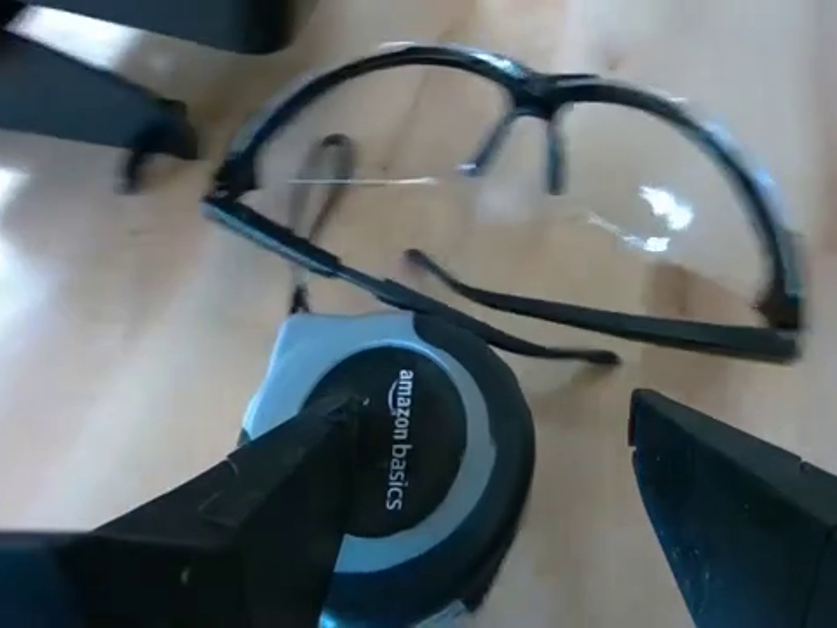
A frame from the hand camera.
Looking at this frame, how far are the fingertips from the round black-and-grey tape measure seen at [398, 471]? Answer: I estimate 0.028m.
